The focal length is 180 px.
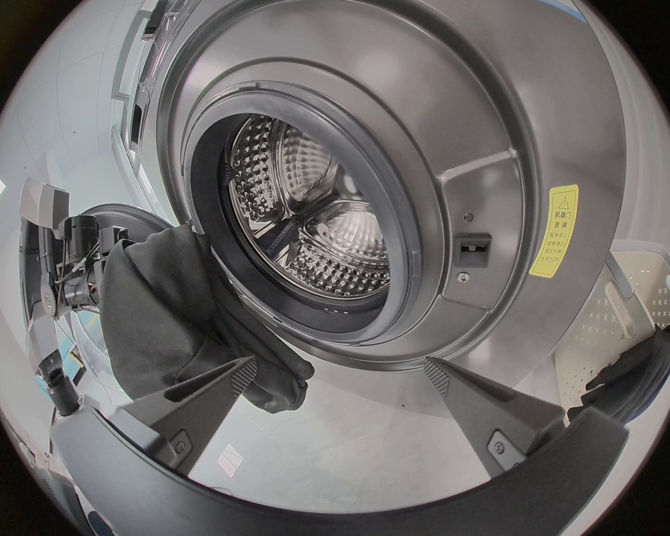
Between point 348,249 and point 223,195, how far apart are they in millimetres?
330

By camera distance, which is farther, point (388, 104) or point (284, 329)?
point (284, 329)

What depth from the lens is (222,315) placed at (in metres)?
0.17

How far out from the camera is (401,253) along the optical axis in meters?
0.11

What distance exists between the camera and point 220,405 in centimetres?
6.1

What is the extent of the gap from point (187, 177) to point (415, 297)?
0.28 metres

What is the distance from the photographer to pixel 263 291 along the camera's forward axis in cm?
31.8

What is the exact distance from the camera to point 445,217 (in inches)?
3.53

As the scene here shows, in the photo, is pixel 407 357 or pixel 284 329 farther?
pixel 284 329

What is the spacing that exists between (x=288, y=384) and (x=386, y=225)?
0.722 ft

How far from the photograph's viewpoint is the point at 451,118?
0.189 feet

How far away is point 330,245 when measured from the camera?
1.703ft

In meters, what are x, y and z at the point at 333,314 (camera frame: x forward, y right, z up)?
(0.297, -0.003, -0.079)

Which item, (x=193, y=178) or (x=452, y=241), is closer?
(x=452, y=241)

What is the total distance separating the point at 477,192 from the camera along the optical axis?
2.82 inches

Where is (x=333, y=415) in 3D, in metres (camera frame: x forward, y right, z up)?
(0.400, -0.007, -0.395)

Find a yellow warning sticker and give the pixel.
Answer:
[555,231]
